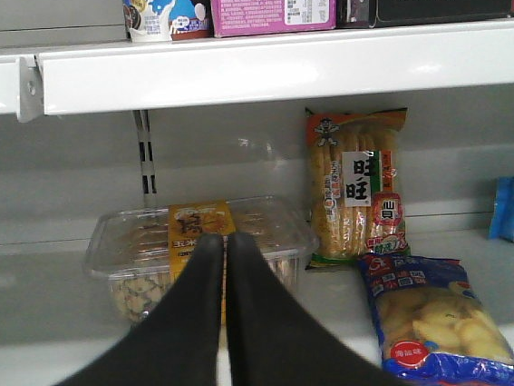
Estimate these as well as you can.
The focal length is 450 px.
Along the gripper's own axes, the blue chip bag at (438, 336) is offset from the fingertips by 0.189 m to the right, 0.217 m down and 0.208 m forward.
